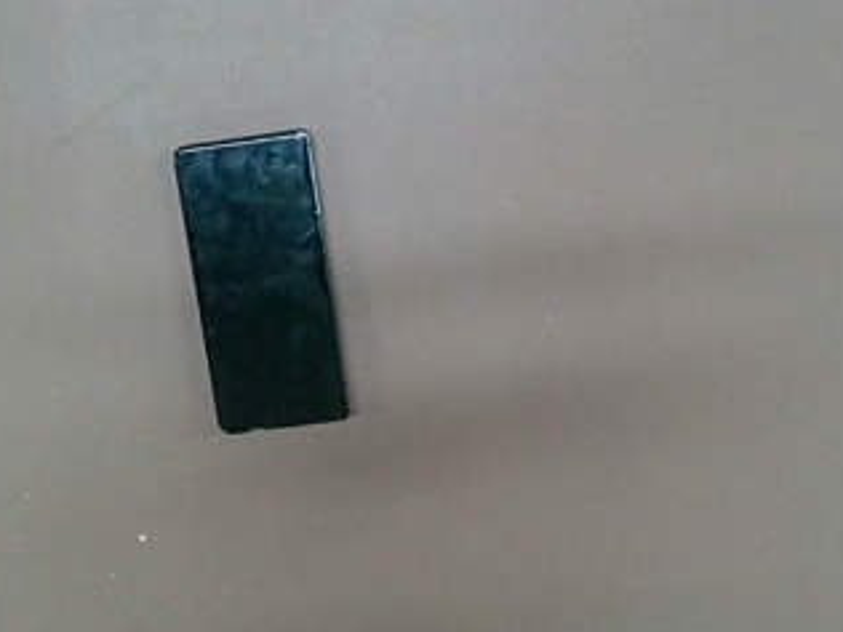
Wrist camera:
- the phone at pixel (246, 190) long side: 15.6 cm
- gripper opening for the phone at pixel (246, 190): 6.9 cm
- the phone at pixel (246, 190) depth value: 54.4 cm
